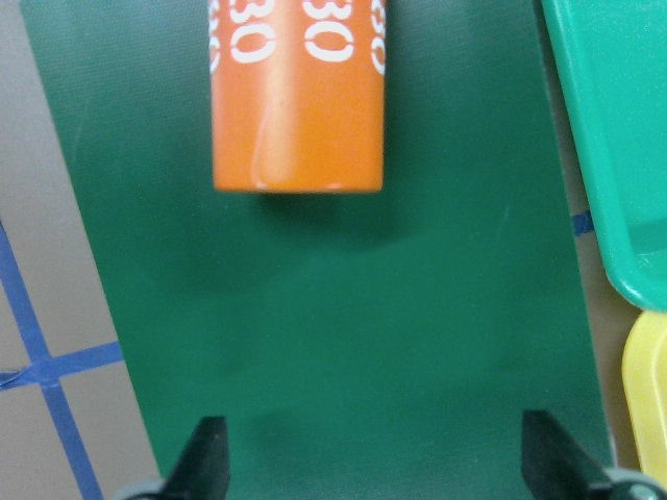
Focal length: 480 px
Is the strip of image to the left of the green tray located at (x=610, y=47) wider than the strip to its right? yes
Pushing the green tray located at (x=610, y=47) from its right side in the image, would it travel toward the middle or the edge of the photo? the middle
